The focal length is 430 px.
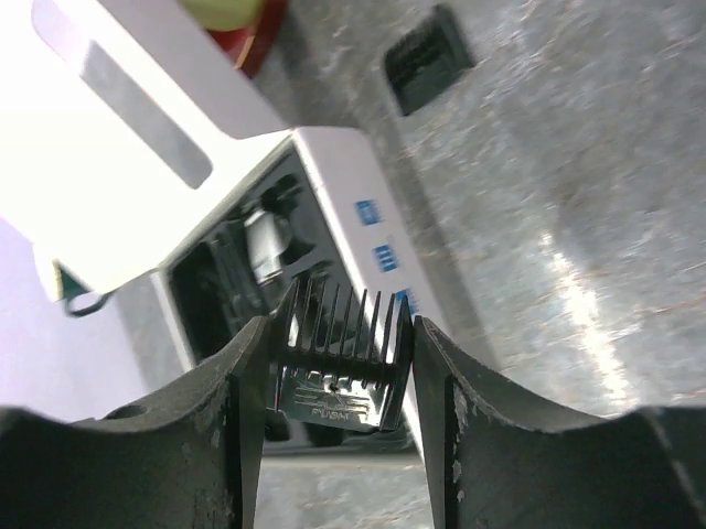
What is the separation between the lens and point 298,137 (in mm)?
248

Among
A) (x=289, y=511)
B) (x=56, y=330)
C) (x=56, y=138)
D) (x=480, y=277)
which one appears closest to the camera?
(x=480, y=277)

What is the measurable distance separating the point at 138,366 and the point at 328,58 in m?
0.632

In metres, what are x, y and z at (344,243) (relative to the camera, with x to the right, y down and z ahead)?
(-0.003, -0.012, 0.241)

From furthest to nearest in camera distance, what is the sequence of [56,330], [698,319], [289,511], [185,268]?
[56,330]
[289,511]
[185,268]
[698,319]

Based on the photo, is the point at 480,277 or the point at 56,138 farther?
the point at 56,138

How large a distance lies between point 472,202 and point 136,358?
0.675 meters

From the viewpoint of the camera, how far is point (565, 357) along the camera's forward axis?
9.04 inches

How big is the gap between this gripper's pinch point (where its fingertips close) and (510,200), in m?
0.134

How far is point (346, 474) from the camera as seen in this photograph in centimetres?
38.6

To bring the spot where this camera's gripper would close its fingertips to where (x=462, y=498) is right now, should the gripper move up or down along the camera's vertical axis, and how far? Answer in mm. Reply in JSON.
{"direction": "down", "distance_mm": 22}

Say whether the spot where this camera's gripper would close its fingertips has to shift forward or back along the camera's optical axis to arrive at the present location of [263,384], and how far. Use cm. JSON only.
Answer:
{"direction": "back", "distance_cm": 3.6}

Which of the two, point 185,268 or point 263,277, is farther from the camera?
point 185,268

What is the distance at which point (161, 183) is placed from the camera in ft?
1.099

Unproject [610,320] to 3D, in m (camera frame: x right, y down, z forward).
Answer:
(0.128, 0.027, 0.211)

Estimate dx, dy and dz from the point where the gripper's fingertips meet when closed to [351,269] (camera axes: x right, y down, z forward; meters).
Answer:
(0.002, -0.018, 0.092)

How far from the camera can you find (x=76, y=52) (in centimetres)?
28.5

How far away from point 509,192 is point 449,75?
2.83 inches

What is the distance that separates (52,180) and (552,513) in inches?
18.55

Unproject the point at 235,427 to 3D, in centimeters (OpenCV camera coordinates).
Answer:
(-2.3, 3.2, 8.4)

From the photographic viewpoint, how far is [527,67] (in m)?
0.212

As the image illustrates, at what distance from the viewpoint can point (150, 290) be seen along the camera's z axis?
0.616 metres

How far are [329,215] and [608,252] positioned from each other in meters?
0.143

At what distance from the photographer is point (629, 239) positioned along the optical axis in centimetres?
19.8

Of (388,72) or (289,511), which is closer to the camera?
(388,72)

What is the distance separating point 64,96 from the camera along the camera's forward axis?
32.0 centimetres

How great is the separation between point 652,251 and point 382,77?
18.0 cm
